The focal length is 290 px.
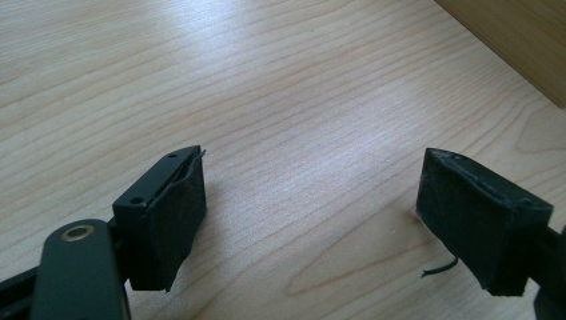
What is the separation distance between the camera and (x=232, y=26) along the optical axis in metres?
0.151

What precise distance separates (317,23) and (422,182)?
10.6 centimetres

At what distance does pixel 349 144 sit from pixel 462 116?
0.056 metres

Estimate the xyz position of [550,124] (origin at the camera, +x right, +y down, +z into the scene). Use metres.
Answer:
(0.121, -0.016, 0.130)

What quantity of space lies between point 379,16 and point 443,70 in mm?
47

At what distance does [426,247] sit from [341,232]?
31mm

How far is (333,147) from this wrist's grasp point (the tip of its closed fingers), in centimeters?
1.6

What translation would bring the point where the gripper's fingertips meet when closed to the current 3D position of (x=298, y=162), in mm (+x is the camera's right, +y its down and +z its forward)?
(-4, -1, 5)

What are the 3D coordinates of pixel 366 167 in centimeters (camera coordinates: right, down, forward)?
(3.4, 0.3, 11.7)

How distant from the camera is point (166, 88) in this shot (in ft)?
0.431

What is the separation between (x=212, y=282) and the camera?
0.095 meters

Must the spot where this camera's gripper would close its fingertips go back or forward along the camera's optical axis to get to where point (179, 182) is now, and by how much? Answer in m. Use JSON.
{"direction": "back", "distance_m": 0.038}

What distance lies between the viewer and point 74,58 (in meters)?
0.137

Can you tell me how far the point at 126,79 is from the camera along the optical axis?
0.133 meters

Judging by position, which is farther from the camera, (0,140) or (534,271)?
(0,140)

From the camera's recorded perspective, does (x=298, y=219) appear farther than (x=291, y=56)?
No

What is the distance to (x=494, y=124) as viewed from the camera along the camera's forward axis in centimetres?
12.9

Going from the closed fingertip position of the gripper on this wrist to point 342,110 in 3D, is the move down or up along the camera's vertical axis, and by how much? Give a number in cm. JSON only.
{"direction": "up", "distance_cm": 2.4}

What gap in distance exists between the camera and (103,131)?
0.120m

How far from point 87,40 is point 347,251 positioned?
0.157 meters

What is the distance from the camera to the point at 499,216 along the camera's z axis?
0.062 metres

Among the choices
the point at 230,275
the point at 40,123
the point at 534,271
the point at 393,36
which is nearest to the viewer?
the point at 534,271

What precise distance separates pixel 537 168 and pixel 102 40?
0.207 meters

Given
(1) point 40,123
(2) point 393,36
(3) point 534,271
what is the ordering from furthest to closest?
(2) point 393,36
(1) point 40,123
(3) point 534,271

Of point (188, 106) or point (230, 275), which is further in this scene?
point (188, 106)

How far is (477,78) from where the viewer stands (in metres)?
0.141

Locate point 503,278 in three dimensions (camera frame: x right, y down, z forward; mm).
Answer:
(49, 26, 64)
